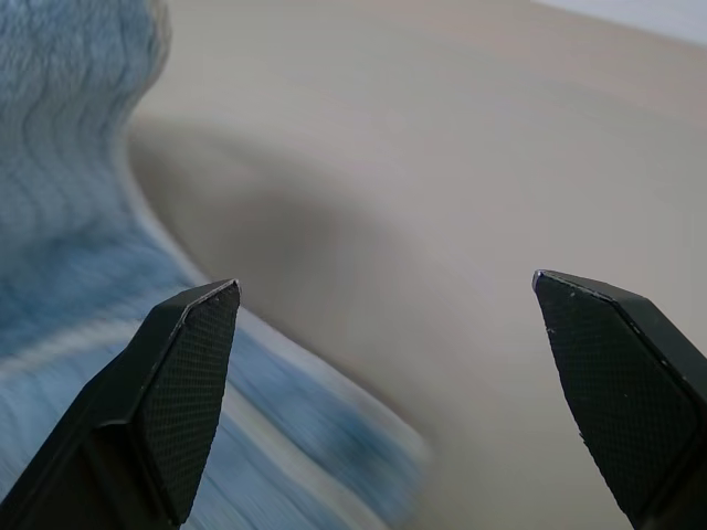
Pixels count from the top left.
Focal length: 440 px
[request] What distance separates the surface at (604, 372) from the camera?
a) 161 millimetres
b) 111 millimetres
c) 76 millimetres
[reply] c
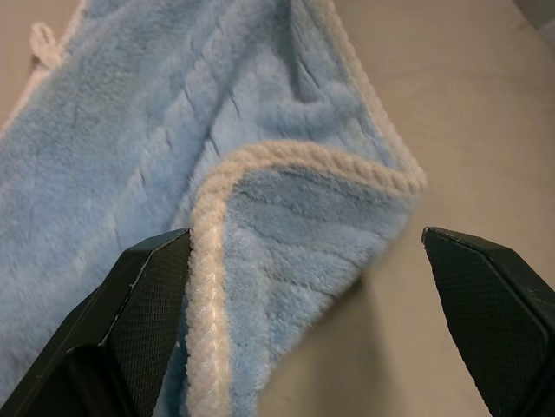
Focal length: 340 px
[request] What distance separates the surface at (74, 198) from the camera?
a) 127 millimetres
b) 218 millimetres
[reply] a
